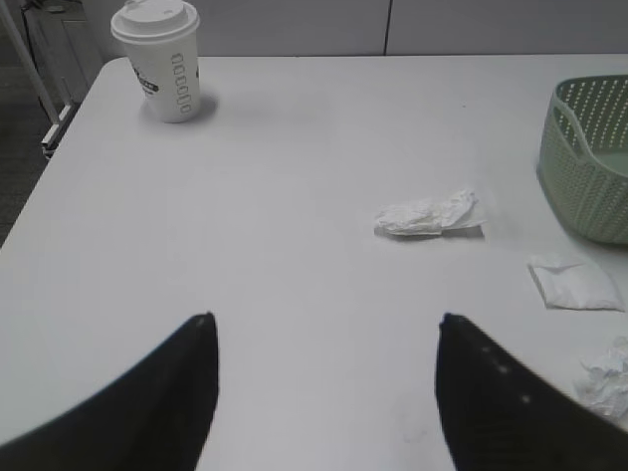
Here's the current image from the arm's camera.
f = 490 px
Estimate the true distance between the white lidded paper cup located at (159, 60) and the surface at (133, 423). Give it in centimeters. Roughly is fine. -> Roughly 50 centimeters.
Which of the white lidded paper cup located at (159, 60) and the surface at (499, 109) is the camera farther from? -> The surface at (499, 109) is further.
How far is the surface at (557, 437) from me, looking through this camera (centimeters)? Roughly is fine. -> 7 centimeters, roughly.
Which is farther out, the surface at (585, 153) or the surface at (435, 93)? -> The surface at (435, 93), by depth.
At what distance from the camera does the surface at (151, 201) appear (centimeters)? Roughly is fine. -> Roughly 49 centimeters from the viewpoint.
I want the one farther from the camera, the surface at (133, 423) or the surface at (490, 268). -> My answer is the surface at (490, 268).
